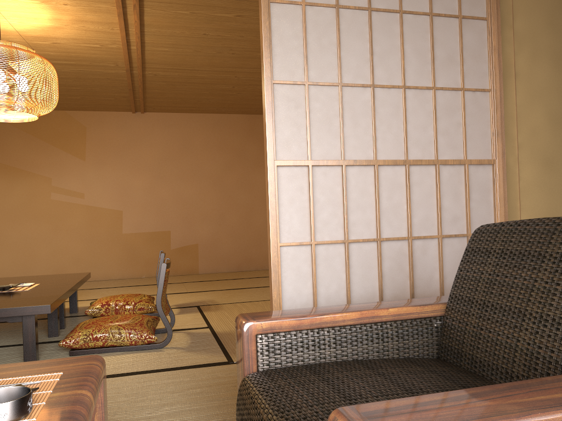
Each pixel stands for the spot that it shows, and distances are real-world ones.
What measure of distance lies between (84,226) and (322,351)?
651 cm

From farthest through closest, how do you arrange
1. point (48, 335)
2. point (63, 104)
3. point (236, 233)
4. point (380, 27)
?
1. point (236, 233)
2. point (63, 104)
3. point (48, 335)
4. point (380, 27)

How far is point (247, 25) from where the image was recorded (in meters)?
4.24

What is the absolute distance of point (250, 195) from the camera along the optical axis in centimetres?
777

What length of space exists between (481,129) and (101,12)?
3031 millimetres

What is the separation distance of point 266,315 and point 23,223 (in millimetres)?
6626

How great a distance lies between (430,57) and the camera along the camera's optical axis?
3.49 meters

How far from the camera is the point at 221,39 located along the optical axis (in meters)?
4.55

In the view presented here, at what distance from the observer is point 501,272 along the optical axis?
4.10 feet

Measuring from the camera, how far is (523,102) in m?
2.09

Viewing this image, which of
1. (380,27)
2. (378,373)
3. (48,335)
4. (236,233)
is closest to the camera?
(378,373)

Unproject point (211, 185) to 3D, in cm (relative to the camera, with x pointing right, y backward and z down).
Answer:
(-109, -761, -55)

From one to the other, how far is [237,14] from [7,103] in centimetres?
190

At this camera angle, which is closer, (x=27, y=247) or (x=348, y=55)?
(x=348, y=55)

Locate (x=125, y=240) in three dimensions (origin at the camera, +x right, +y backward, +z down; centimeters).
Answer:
(-232, -727, 30)

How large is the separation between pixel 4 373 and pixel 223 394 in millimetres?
1370

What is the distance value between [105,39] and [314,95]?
8.34 ft

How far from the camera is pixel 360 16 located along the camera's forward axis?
3266mm

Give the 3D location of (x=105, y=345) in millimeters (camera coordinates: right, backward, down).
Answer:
(-1092, -3031, 779)

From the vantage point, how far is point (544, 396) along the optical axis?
693mm

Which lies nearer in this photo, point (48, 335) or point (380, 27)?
point (380, 27)

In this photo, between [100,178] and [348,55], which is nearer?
[348,55]

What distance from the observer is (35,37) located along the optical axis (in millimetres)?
4319
